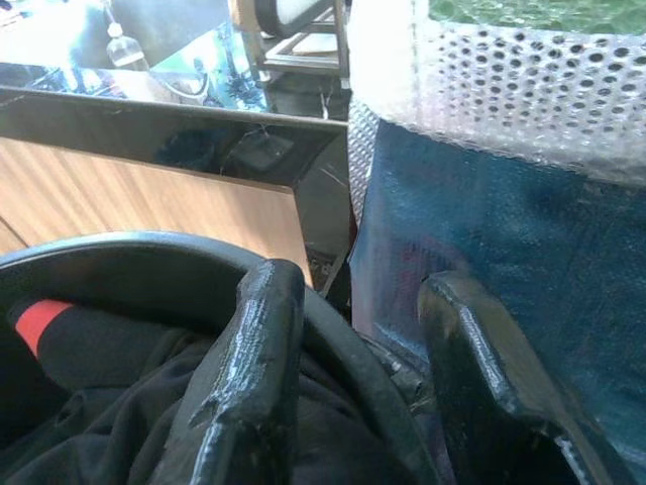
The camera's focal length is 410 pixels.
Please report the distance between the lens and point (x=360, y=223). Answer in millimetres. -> 387 mm
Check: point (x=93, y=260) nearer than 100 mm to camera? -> No
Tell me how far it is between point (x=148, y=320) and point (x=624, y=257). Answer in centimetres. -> 24.7 cm
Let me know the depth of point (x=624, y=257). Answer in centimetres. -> 21.7 cm
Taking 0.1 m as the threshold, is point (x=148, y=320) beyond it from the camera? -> Yes
